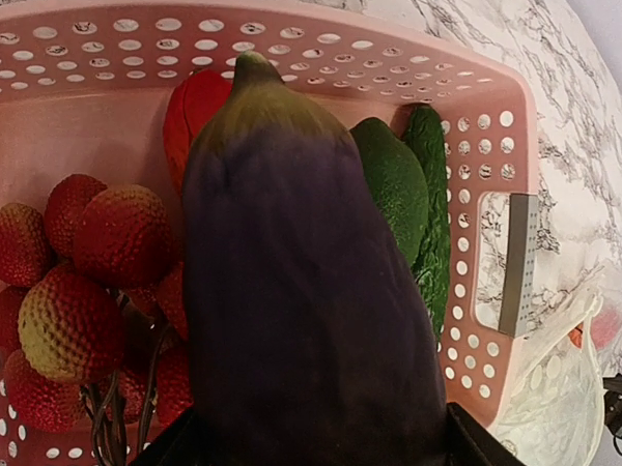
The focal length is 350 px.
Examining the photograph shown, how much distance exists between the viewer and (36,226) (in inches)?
4.85

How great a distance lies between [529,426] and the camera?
0.355 metres

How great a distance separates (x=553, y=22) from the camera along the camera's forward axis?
28.7 cm

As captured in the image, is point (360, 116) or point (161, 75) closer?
point (161, 75)

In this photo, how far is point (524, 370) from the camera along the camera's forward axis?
0.320 metres

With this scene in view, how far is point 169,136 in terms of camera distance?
0.133 metres

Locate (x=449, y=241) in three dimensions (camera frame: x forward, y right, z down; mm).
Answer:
(200, 83, 5)

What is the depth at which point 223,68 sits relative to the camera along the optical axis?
14.5 cm

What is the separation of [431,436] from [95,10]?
0.154 meters

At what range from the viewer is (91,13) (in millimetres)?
81

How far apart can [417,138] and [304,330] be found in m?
0.158

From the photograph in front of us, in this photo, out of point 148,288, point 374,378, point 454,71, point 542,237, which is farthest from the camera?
point 542,237

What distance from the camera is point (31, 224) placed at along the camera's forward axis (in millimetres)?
121

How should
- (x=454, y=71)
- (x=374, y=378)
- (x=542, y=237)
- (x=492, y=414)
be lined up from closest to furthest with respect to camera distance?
(x=374, y=378), (x=454, y=71), (x=492, y=414), (x=542, y=237)

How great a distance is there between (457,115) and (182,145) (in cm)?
15.9

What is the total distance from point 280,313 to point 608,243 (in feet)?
1.764

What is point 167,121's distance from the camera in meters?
0.132

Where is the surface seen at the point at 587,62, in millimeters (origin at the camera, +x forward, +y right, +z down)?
(323, 361, -229)

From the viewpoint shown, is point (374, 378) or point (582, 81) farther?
point (582, 81)

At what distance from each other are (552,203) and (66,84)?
0.406 meters

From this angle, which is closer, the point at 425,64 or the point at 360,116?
the point at 425,64

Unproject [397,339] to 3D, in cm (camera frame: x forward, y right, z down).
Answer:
(7.4, 1.9, 2.4)

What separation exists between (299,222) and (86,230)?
3.13 inches
